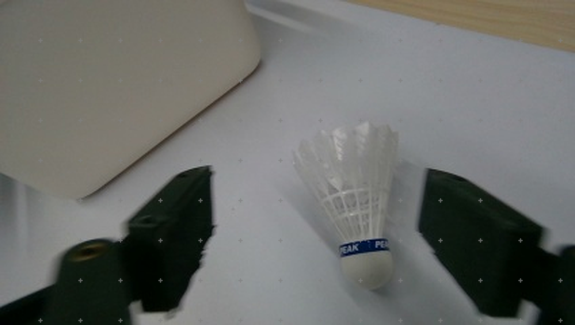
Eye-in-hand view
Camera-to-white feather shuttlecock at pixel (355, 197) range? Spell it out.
one hundred fifty millimetres

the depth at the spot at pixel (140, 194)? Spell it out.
two hundred fifty-six millimetres

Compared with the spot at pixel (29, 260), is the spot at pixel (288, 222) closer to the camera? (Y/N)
Y

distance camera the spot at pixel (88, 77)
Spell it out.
two hundred eight millimetres

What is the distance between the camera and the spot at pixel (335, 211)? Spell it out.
one hundred fifty-three millimetres

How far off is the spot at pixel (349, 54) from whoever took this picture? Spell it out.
two hundred seventy-four millimetres

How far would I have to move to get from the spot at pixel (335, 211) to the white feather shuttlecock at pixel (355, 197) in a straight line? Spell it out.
thirteen millimetres

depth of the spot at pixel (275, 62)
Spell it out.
three hundred four millimetres

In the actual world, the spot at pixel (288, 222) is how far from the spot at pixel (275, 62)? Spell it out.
one hundred eighty millimetres

